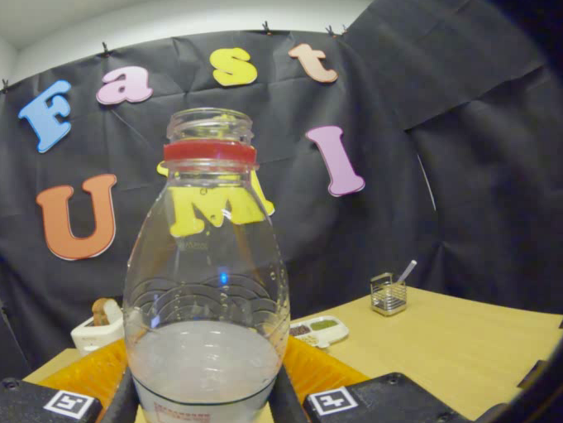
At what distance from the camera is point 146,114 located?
840mm

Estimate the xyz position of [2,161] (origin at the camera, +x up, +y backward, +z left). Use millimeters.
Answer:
(259, -606, 1038)

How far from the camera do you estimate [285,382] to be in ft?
0.282

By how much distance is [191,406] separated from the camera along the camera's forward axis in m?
0.065

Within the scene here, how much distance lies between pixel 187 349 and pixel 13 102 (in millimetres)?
1436

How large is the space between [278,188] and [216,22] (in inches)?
43.86

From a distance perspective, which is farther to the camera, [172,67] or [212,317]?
[172,67]

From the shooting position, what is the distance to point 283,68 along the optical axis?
1.043 metres

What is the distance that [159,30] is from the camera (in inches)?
38.94

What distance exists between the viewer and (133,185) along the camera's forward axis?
2.549 feet

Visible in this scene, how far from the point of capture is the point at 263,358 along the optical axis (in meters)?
0.080

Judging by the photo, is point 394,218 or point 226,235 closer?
point 226,235

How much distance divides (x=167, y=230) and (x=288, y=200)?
822 mm

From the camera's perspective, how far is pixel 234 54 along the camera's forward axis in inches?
39.56

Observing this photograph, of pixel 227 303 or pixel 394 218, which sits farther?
pixel 394 218

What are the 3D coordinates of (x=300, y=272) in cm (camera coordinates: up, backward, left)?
(-22.2, -85.8, -6.8)

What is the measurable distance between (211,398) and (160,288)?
4.7 centimetres
